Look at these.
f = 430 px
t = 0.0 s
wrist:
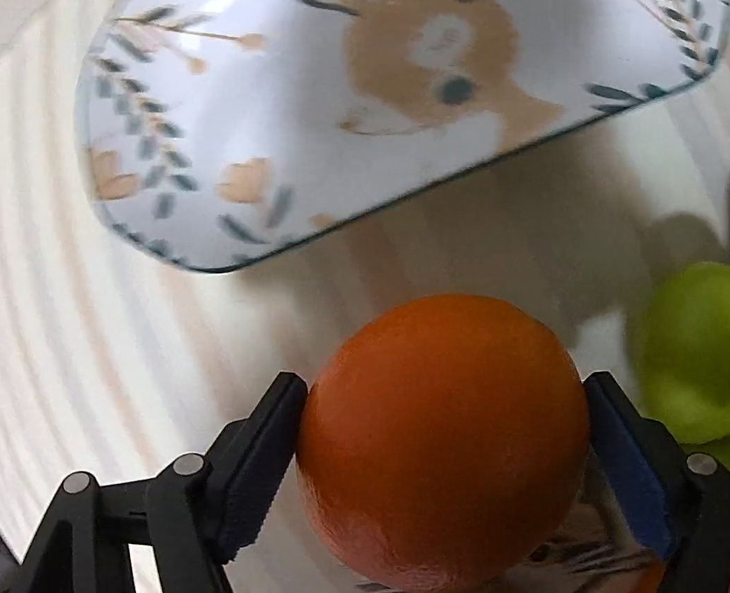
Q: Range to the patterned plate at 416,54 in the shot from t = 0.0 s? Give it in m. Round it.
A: The photo places the patterned plate at 416,54 in the shot from t = 0.0 s at a depth of 0.14 m.
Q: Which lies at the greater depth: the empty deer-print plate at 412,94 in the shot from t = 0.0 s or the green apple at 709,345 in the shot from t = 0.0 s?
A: Comparing the empty deer-print plate at 412,94 in the shot from t = 0.0 s with the green apple at 709,345 in the shot from t = 0.0 s, the object at greater depth is the empty deer-print plate.
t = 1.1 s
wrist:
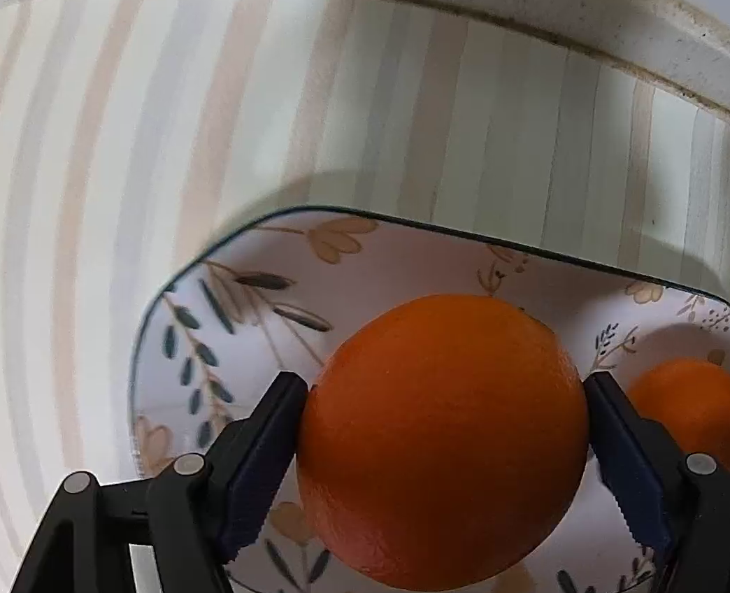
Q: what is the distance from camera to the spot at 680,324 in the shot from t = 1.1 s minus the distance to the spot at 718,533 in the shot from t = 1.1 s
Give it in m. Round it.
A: Along the viewing axis, the spot at 680,324 in the shot from t = 1.1 s lies beyond the spot at 718,533 in the shot from t = 1.1 s by 0.10 m.
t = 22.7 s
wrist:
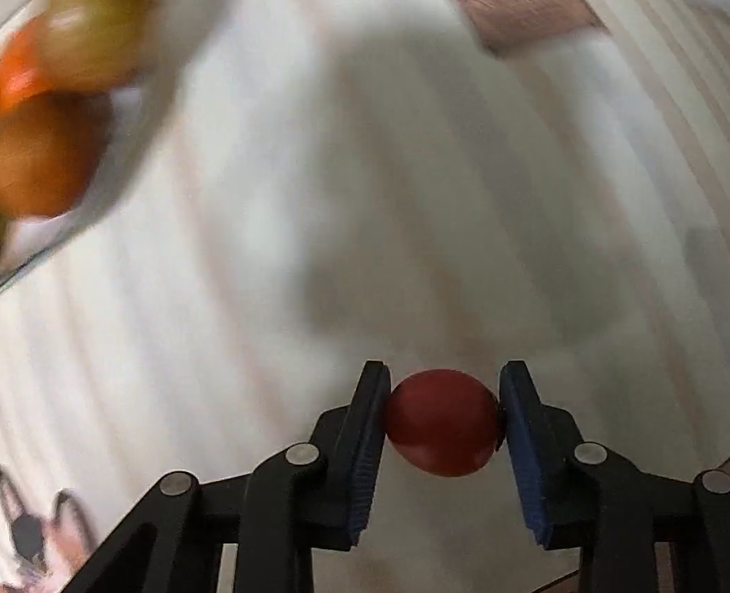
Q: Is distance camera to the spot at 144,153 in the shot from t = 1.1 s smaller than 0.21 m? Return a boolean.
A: true
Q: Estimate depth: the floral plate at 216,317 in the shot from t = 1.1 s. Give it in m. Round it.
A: The floral plate at 216,317 in the shot from t = 1.1 s lies at roughly 0.14 m from the camera.
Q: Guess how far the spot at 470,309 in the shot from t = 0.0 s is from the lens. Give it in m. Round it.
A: The scene depth at the spot at 470,309 in the shot from t = 0.0 s is 0.10 m.
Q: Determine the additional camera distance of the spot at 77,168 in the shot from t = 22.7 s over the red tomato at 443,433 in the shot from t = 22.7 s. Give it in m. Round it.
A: The depth gap between the red tomato at 443,433 in the shot from t = 22.7 s and the farther spot at 77,168 in the shot from t = 22.7 s is 0.05 m.
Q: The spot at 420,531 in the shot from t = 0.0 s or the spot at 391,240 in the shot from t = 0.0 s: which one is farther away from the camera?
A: Comparing how far the spot at 420,531 in the shot from t = 0.0 s and the spot at 391,240 in the shot from t = 0.0 s are from the camera, the farther is the spot at 391,240 in the shot from t = 0.0 s.
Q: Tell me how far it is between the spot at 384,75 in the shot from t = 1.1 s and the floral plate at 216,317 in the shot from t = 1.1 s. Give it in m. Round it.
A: The straight-line distance between the spot at 384,75 in the shot from t = 1.1 s and the floral plate at 216,317 in the shot from t = 1.1 s is 0.11 m.
